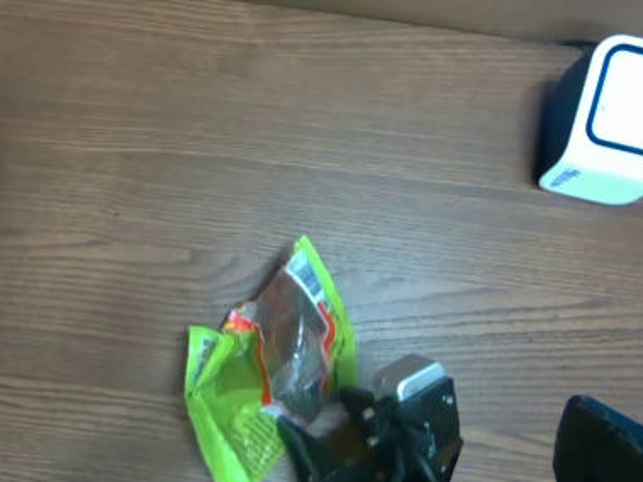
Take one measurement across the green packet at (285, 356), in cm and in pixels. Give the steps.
Physical size ≈ 15.2 cm
Edge pixels: (195, 431), (343, 309)
Apparent size = √((343 − 195)² + (431 − 309)²) = 192 px
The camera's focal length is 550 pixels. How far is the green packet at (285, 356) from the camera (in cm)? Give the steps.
Depth = focal length × physical size / apparent size = 550 × 15.2 / 192 = 43.5 cm
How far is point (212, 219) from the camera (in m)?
0.490
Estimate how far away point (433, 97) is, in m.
0.532
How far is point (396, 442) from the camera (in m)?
0.327
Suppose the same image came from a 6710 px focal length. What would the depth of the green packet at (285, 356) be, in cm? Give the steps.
Depth = focal length × physical size / apparent size = 6710 × 15.2 / 192 = 531.2 cm
